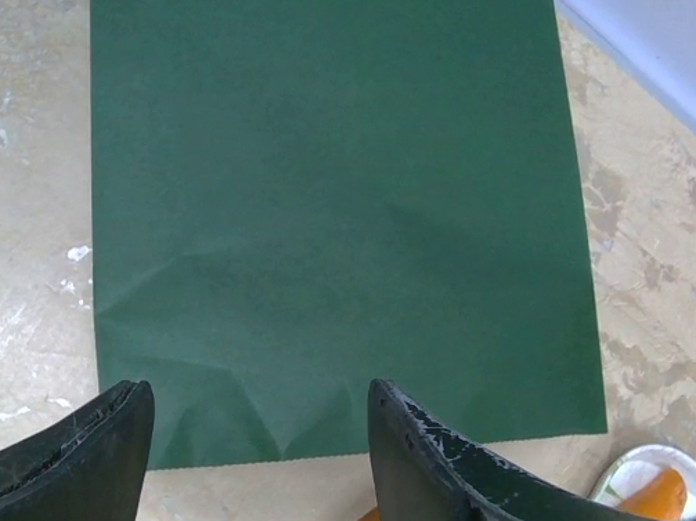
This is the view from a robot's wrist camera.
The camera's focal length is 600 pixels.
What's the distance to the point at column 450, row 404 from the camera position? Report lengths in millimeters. Its depth is about 256 millimeters.
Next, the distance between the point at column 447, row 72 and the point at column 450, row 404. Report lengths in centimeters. Estimated: 16.3 centimeters.
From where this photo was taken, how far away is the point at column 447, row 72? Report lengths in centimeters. Looks like 30.7 centimeters.
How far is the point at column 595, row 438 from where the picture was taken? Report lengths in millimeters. Roughly 387 millimeters.
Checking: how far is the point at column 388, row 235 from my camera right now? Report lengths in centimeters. It's roughly 27.2 centimeters from the lens.
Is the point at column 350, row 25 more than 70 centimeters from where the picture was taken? no
